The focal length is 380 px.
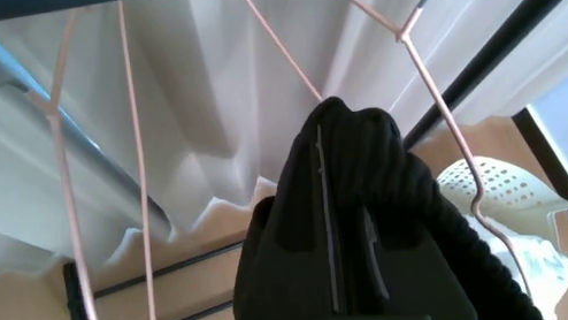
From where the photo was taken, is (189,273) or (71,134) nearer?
(71,134)

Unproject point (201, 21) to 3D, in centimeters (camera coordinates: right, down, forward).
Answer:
(-9.7, -16.6, 44.9)

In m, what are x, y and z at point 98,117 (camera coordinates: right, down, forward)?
(-0.253, -0.058, 0.523)

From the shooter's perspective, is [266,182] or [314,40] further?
[266,182]

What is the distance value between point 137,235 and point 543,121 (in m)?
1.551

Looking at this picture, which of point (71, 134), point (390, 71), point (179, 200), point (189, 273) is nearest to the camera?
point (71, 134)

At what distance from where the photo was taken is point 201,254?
4.079 feet

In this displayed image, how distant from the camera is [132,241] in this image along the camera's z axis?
1.253m

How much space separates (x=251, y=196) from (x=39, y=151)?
27.68 inches

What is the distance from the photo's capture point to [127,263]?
1.227m

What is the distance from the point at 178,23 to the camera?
45.2 cm

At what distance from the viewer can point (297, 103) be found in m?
0.800

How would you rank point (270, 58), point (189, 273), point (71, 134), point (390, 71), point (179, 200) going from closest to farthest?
point (71, 134), point (270, 58), point (390, 71), point (179, 200), point (189, 273)

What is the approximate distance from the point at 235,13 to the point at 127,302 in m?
1.016

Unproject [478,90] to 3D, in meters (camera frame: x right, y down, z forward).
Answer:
(0.612, -0.219, 1.133)

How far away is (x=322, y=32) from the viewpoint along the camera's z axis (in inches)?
22.37

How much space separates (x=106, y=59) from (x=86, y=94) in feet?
0.166

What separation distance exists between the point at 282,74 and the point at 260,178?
645 millimetres

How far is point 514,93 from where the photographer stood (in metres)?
1.289

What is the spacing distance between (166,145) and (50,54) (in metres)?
0.369

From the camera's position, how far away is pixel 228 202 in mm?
1308

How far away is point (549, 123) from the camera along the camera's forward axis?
1375 millimetres

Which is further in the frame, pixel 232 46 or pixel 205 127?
pixel 205 127
